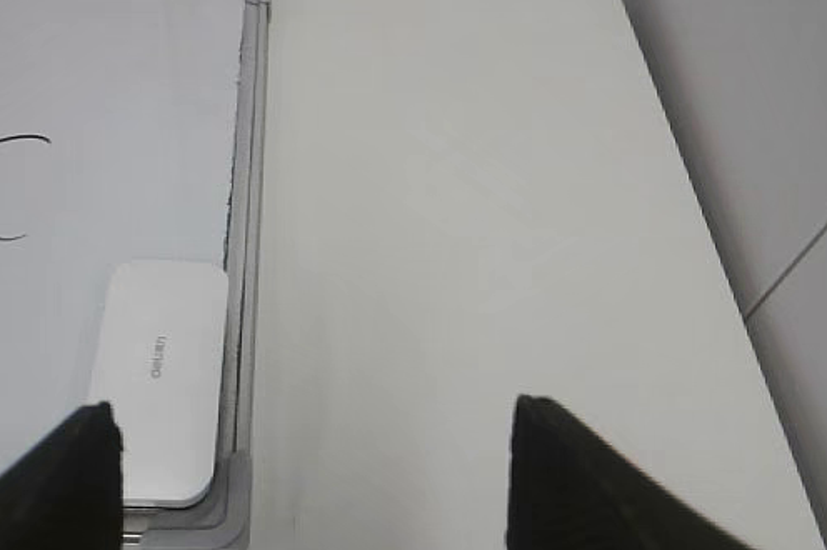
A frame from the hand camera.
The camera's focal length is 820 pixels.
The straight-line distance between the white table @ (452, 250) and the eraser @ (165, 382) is 7.8in.
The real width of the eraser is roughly 2.4in.
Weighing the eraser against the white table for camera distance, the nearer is the eraser.
